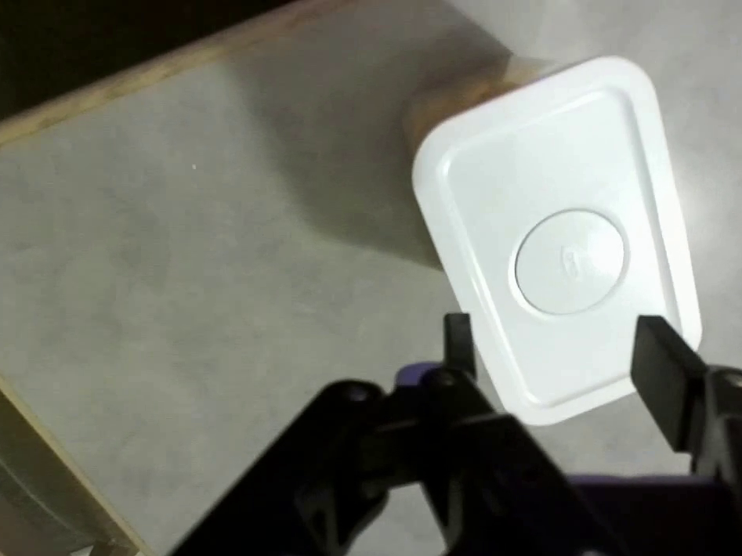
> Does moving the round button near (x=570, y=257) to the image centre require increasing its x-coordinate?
no
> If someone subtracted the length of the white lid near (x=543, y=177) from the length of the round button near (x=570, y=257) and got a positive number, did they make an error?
yes
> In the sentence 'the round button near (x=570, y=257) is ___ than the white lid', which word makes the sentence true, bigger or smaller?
smaller
